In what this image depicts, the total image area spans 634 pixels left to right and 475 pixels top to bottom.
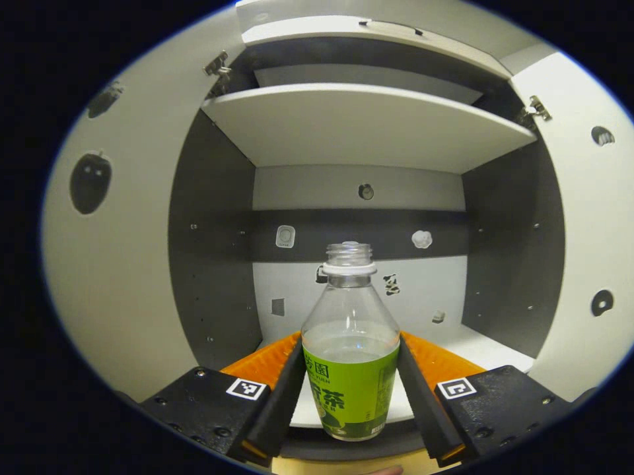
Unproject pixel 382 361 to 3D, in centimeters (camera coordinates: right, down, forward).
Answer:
(3.4, 8.0, 9.6)

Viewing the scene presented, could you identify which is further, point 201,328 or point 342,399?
point 201,328

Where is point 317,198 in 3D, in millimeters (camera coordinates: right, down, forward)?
(-1, -88, 412)

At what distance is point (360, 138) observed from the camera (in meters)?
0.306

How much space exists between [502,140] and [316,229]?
401 millimetres

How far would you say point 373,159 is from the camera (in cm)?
39.1

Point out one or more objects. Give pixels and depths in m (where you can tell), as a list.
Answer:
- clear uncapped bottle (351, 369)
- back wall (416, 301): 0.400 m

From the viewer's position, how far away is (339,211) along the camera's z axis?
40.9 cm

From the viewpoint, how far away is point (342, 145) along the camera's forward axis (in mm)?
334

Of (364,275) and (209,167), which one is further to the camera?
(209,167)

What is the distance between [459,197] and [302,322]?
0.480 metres

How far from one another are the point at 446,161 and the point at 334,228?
0.290 m

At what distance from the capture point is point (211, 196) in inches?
10.03

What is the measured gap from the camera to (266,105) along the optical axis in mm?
213

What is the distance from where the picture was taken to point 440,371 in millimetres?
72

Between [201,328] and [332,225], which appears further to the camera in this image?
[332,225]

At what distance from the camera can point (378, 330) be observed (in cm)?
10.4
